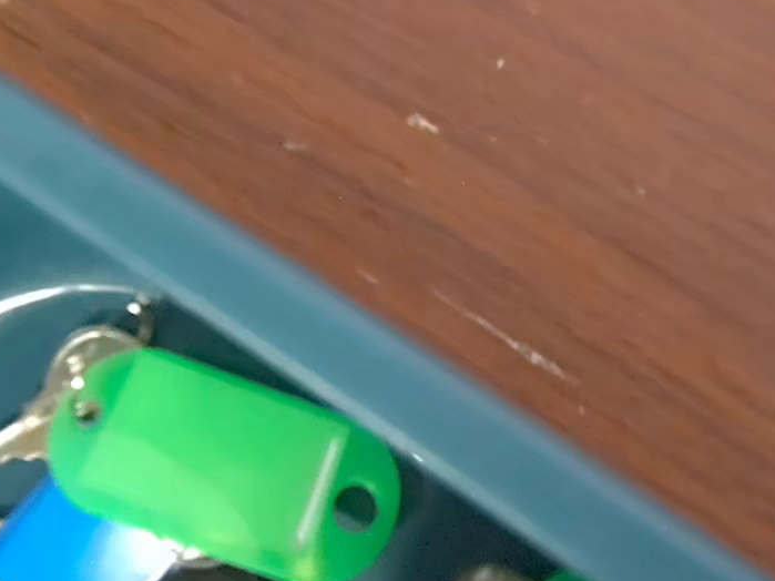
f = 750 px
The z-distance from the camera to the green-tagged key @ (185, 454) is 10.8 centimeters.
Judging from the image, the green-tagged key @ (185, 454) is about 5.2 centimeters long.
